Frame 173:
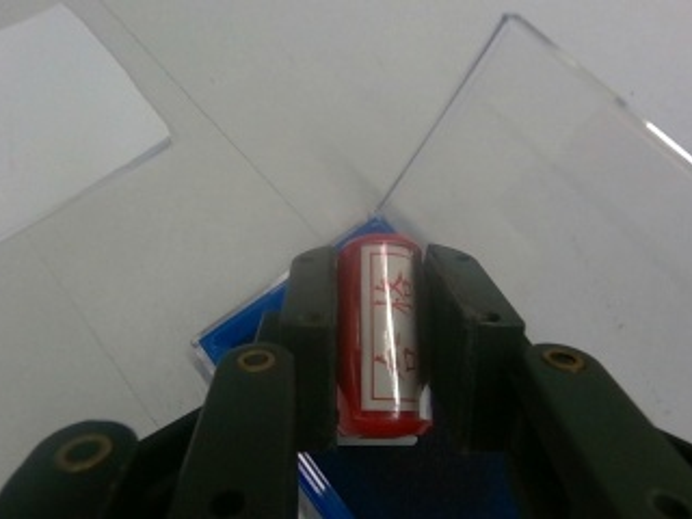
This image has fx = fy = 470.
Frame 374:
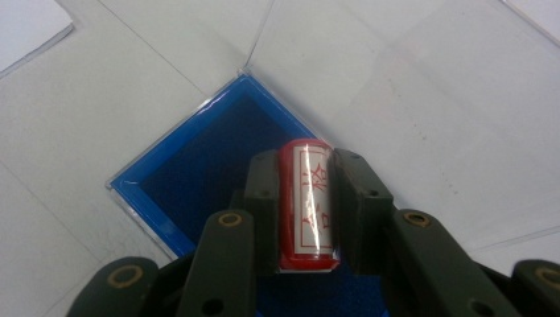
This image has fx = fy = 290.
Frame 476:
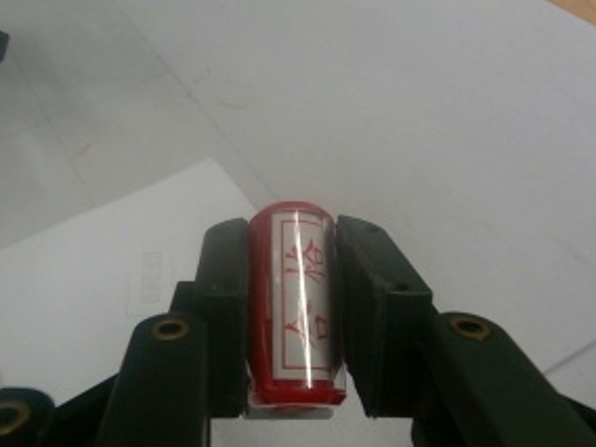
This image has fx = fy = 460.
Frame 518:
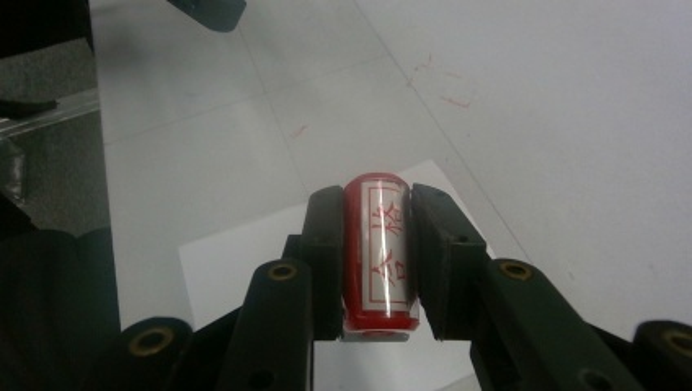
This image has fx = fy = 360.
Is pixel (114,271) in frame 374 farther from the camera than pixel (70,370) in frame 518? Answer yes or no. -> No.
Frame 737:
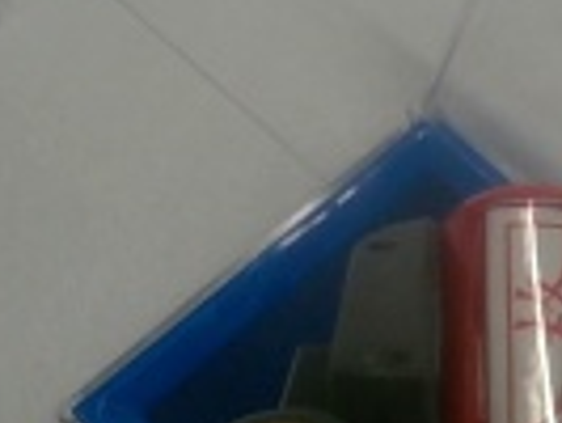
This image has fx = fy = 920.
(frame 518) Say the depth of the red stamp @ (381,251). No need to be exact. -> Roughly 0.09 m.
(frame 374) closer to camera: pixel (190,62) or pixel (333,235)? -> Pixel (333,235).
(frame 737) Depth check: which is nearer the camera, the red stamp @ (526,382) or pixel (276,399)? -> The red stamp @ (526,382).
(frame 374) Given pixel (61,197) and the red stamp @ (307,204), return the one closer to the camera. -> The red stamp @ (307,204).
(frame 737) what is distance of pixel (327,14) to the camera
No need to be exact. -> Roughly 0.21 m.
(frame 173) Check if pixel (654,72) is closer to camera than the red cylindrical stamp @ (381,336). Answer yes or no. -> No.
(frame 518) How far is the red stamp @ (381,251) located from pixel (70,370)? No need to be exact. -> Roughly 0.27 m.
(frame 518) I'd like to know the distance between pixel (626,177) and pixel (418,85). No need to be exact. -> Roughly 0.13 m.
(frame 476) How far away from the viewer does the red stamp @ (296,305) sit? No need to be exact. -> Roughly 0.09 m.
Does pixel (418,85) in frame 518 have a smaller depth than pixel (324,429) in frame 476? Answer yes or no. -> No.
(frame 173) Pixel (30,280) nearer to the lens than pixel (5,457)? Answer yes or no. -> No.
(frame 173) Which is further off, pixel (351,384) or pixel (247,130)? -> Pixel (247,130).
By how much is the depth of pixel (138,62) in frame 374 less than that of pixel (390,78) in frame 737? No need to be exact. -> 0.04 m.
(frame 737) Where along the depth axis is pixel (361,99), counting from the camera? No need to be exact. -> Roughly 0.20 m.
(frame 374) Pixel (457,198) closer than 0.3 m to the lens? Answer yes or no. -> Yes.
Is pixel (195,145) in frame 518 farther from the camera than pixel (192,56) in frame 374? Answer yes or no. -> Yes.
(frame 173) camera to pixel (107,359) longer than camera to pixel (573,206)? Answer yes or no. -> No.
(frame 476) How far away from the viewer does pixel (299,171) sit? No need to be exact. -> Roughly 0.28 m.
